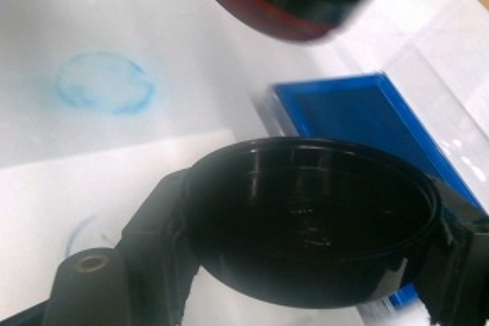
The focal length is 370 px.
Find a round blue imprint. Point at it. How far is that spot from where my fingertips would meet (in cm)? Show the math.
Where the fingertips would meet: at (296, 207), depth: about 11.2 cm
Round blue imprint: at (105, 85), depth: about 19.5 cm
Ahead = object depth - fingertip depth = 19.5 - 11.2 = 8.3 cm
Right of the fingertips: about -9.5 cm
Down from the fingertips: about -6.0 cm
Straight-line distance = sqrt(ahead^2 + right^2 + down^2) = sqrt(8.3^2 + (-9.5)^2 + (-6.0)^2) = 14.0 cm
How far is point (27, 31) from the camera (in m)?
0.200
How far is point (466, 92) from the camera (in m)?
0.291
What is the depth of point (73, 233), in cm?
15.1
